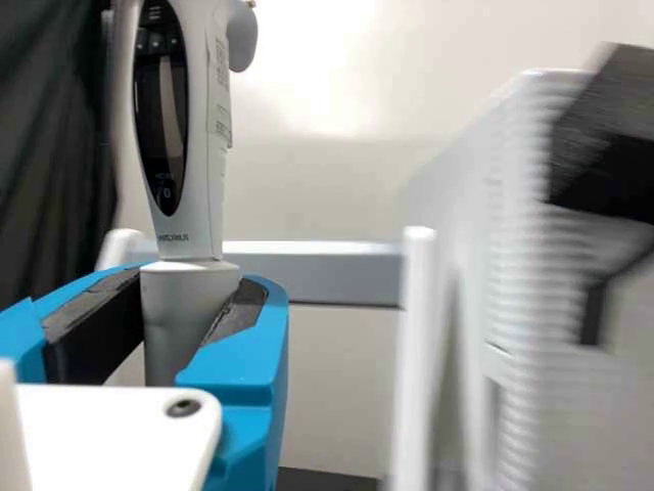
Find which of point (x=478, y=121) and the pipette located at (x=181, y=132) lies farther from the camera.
point (x=478, y=121)
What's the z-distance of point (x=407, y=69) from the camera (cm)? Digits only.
102.7
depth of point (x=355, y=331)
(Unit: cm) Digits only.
99.2
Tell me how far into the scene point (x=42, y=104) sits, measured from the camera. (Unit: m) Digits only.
1.065
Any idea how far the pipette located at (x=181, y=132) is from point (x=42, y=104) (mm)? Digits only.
1186
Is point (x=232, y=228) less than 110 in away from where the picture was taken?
Yep.
